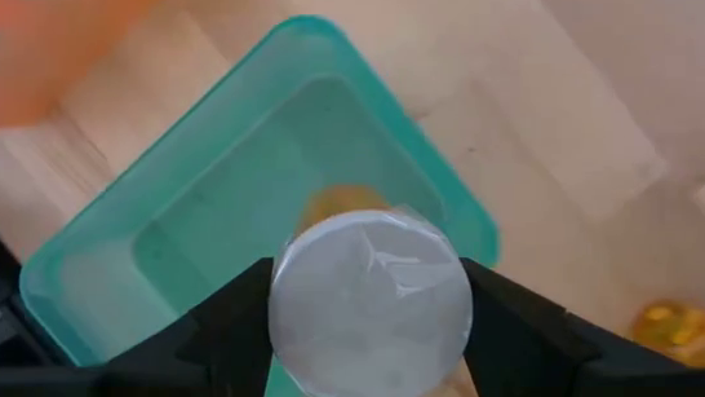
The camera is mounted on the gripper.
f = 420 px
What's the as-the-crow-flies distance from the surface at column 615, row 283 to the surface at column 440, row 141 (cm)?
11.7 centimeters
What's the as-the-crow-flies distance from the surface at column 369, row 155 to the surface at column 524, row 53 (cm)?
9.3 centimeters
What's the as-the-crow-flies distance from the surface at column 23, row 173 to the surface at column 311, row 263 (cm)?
25.4 centimeters
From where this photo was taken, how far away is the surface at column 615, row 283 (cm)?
22.3 centimeters
